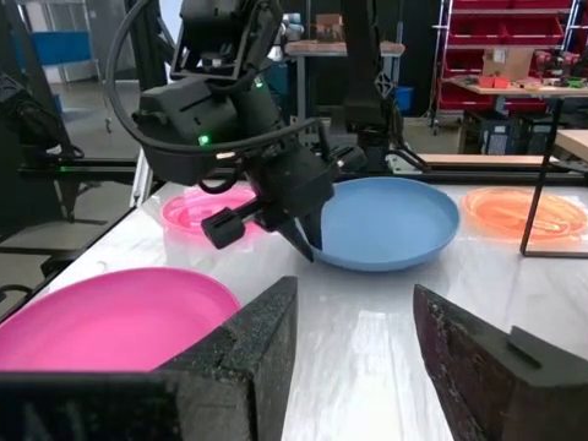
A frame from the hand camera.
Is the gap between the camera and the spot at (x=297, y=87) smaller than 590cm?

Yes.

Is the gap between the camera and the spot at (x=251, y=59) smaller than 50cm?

Yes.

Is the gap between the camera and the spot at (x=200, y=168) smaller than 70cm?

Yes.

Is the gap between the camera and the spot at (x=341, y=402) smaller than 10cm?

No.

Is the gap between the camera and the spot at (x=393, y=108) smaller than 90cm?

Yes.

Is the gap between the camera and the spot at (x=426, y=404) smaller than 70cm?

Yes.

